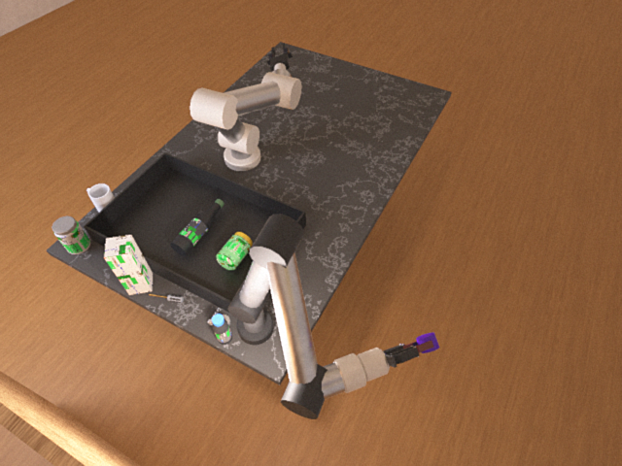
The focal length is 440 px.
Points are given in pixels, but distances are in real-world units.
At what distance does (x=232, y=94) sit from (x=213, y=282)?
0.606m

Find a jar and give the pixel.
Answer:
(71,235)

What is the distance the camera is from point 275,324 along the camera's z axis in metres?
1.276

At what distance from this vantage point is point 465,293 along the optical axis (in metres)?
2.089

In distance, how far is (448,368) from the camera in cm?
186.8

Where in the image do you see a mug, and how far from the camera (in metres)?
(100,193), 1.517 metres

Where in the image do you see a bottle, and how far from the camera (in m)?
[222, 329], 1.170 m

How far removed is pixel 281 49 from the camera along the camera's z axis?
2183 mm

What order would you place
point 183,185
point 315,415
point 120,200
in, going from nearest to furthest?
point 315,415, point 120,200, point 183,185

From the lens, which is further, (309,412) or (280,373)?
(280,373)

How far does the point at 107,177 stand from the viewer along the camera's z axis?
101.42 inches

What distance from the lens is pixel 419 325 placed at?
1.989 m

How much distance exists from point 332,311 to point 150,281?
942mm

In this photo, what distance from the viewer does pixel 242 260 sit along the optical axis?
1.410 m

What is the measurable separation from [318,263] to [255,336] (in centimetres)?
32.2

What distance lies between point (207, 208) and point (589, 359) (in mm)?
1733

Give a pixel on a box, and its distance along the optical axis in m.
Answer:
(128, 264), 1.219 m

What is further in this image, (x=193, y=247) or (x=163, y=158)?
(x=163, y=158)

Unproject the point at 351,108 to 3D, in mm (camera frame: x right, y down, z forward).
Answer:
(175, -543, 1894)

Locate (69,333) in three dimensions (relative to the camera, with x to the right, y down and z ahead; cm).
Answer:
(-109.5, 45.6, 197.4)

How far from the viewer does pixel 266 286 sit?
984 millimetres
